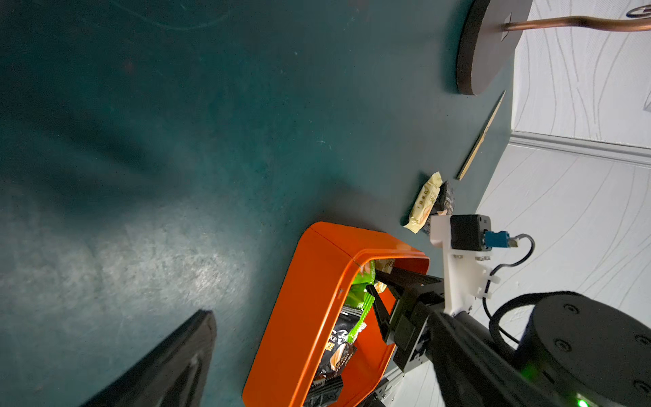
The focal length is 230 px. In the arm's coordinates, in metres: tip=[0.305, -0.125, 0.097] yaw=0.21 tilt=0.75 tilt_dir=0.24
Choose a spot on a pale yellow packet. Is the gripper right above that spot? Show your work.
Pale yellow packet: at (423, 205)
Where the gripper would land: (235, 236)
Gap right in the picture ≈ 0.264 m
Gap up in the picture ≈ -0.066 m (measured in the arm's xy plane; from this camera angle, the point appears above the landing spot)
Picture right, in the arm's axes = (cos(yaw), sin(yaw)) = (cos(0.21), sin(0.21)) = (0.978, 0.208)
Picture up, in the arm's axes = (-sin(yaw), cos(yaw)) = (-0.208, 0.978)
Move = gap right × picture right + gap up × picture up = 0.264 × (0.978, 0.208) + (-0.066) × (-0.208, 0.978) = (0.272, -0.010) m
New position = tip + move = (0.305, -0.125) + (0.272, -0.010) = (0.577, -0.135) m
Length of the move = √(0.272² + (-0.010)²) = 0.272 m
Lined up (within 0.02 m)? 0.272 ≥ 0.02, so no
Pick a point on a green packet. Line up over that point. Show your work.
Green packet: at (358, 292)
Where the gripper would land: (235, 236)
Gap right in the picture ≈ 0.112 m
Gap up in the picture ≈ -0.112 m
Picture right, in the arm's axes = (cos(yaw), sin(yaw)) = (cos(0.21), sin(0.21)) = (0.978, 0.208)
Picture up, in the arm's axes = (-sin(yaw), cos(yaw)) = (-0.208, 0.978)
Move = gap right × picture right + gap up × picture up = 0.112 × (0.978, 0.208) + (-0.112) × (-0.208, 0.978) = (0.133, -0.086) m
New position = tip + move = (0.305, -0.125) + (0.133, -0.086) = (0.438, -0.211) m
Length of the move = √(0.133² + (-0.086)²) = 0.158 m
Lined up before moving (within 0.02 m)? 0.158 ≥ 0.02, so no
